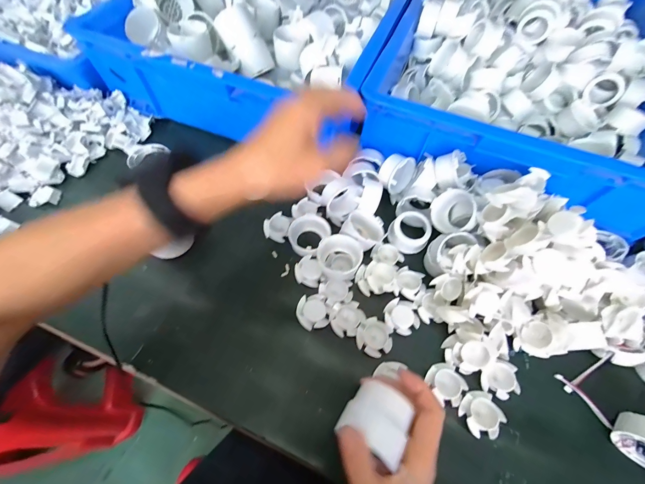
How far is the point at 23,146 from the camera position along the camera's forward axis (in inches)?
15.72

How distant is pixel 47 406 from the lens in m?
0.632

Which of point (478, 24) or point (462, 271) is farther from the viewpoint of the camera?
point (478, 24)

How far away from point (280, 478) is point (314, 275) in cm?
35.3

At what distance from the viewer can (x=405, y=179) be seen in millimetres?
420

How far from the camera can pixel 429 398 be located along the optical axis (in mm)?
243

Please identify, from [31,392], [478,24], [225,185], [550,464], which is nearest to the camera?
[225,185]

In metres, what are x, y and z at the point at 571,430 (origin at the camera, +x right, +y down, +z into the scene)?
(0.322, 0.244, 0.371)

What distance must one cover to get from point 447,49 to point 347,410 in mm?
524

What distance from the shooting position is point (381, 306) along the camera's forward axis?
0.355m

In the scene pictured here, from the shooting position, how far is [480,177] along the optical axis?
0.386 m

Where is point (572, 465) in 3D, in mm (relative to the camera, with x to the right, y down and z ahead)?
(310, 277, 356)

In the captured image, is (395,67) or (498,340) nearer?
(498,340)

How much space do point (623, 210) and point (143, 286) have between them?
2.063ft

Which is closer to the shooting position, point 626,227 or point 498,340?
point 498,340

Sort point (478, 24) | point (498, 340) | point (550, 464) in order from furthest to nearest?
point (478, 24) > point (550, 464) > point (498, 340)

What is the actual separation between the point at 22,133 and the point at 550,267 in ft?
2.222

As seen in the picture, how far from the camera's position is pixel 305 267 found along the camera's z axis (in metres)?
0.365

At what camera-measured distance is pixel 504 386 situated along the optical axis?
0.309 meters

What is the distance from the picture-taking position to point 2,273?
18.1 cm

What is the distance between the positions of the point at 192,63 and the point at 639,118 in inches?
24.52

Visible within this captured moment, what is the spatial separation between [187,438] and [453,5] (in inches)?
49.13

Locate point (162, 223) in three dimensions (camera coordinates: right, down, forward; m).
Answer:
(-0.121, -0.014, 0.217)
